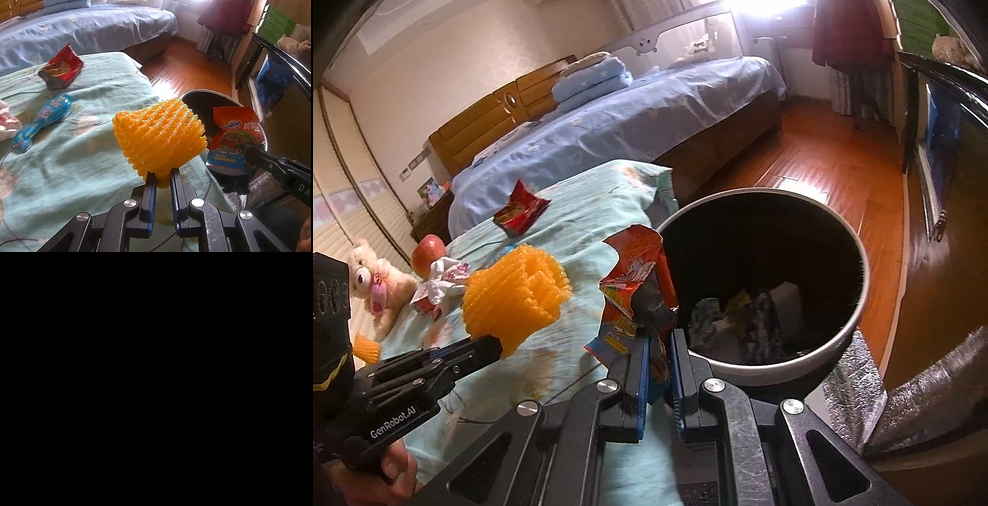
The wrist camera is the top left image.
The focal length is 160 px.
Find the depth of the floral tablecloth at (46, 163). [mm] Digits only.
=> 140
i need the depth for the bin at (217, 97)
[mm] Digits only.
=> 347
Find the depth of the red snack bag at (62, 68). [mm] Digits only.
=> 216
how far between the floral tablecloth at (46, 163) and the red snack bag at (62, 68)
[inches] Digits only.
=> 6.4
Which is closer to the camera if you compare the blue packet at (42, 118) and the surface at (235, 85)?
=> blue packet at (42, 118)
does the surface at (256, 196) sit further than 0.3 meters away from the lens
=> Yep
